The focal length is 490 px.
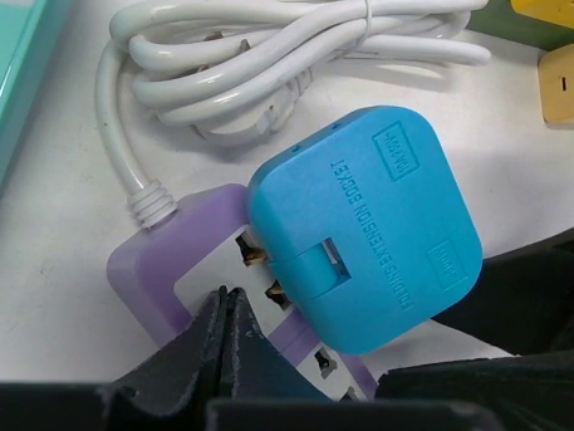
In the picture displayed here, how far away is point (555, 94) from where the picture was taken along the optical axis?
0.305 meters

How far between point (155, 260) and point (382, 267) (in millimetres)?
67

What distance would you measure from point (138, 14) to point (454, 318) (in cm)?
18.0

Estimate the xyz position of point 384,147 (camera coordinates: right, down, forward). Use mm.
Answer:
(28, -19, 145)

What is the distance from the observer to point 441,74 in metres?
0.263

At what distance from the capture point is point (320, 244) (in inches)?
5.69

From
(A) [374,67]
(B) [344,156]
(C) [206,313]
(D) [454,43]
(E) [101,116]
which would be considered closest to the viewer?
(C) [206,313]

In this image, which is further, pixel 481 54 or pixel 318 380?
pixel 481 54

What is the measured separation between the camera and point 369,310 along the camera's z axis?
14.8 centimetres

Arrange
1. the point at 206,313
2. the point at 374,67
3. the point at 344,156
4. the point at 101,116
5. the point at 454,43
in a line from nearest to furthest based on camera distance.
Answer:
the point at 206,313, the point at 344,156, the point at 101,116, the point at 454,43, the point at 374,67

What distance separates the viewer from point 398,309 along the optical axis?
0.490 feet

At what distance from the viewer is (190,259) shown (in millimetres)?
145

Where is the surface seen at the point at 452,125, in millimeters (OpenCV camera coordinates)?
(86, -47, 265)

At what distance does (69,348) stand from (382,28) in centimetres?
16.3

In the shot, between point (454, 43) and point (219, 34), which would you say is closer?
point (219, 34)

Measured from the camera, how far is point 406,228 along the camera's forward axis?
5.79 inches

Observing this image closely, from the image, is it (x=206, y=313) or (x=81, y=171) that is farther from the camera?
(x=81, y=171)

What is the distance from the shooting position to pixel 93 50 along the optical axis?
0.165m

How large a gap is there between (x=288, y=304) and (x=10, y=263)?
88mm

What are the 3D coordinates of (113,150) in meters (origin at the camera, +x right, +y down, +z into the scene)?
(-0.059, -0.022, 0.165)

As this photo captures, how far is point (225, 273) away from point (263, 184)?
0.030m

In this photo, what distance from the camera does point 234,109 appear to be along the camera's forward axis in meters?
0.160

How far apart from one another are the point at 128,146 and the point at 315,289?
3.19 inches
